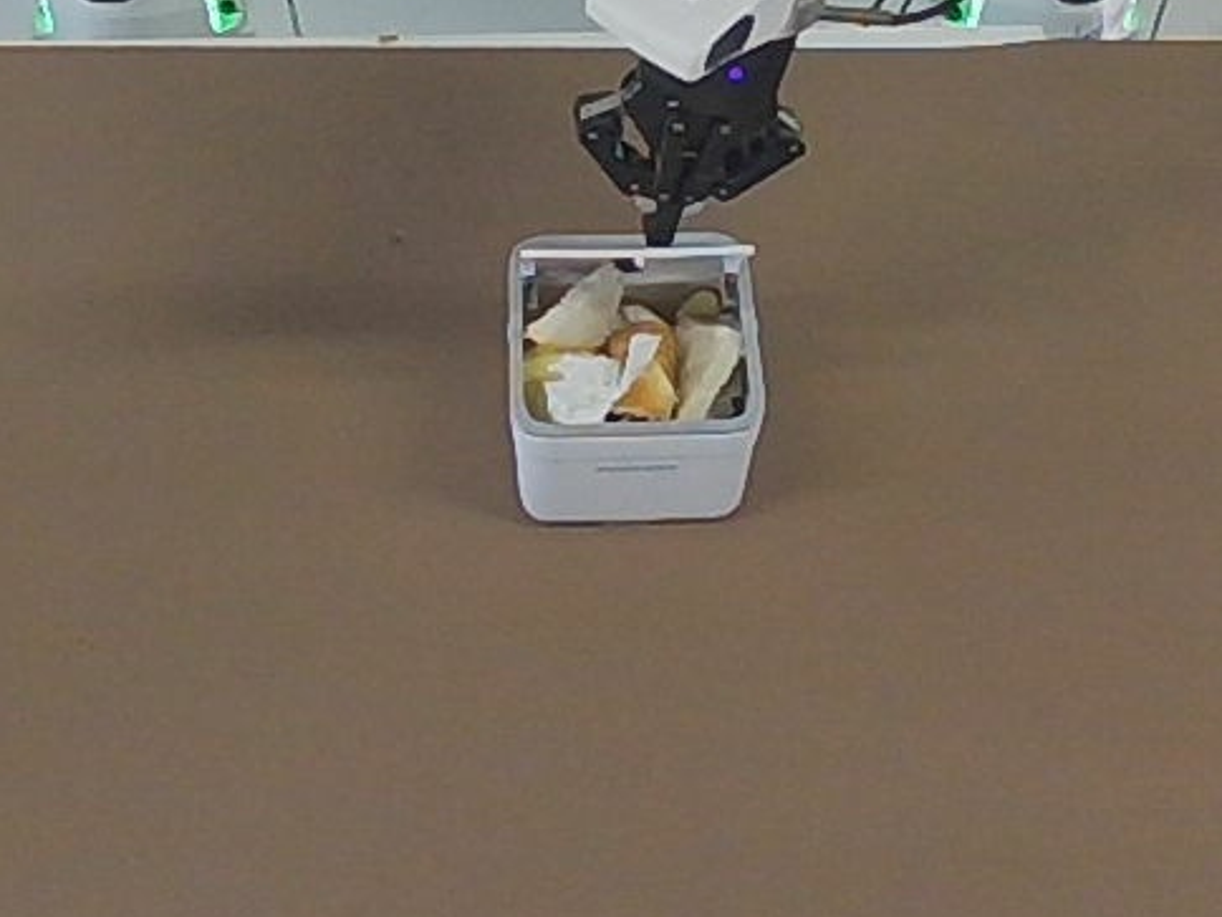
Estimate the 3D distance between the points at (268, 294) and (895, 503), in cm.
45.7
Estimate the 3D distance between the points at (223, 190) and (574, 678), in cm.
46.6
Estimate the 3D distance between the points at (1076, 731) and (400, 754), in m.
0.40
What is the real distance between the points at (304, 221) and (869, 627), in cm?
50.0
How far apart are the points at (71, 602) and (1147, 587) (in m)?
0.67
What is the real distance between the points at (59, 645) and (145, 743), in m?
0.09
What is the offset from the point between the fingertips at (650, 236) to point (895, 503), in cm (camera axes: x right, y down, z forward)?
16.3, 16.6, 11.3
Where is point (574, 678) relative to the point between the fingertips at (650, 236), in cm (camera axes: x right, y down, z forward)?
-4.4, 26.3, 3.6
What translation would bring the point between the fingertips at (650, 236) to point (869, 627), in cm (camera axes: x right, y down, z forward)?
13.7, 23.7, 5.9
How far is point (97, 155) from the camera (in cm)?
117.0
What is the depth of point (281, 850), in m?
0.86
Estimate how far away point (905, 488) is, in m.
1.01
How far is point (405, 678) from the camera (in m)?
0.93
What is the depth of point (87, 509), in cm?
99.2
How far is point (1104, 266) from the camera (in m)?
1.12
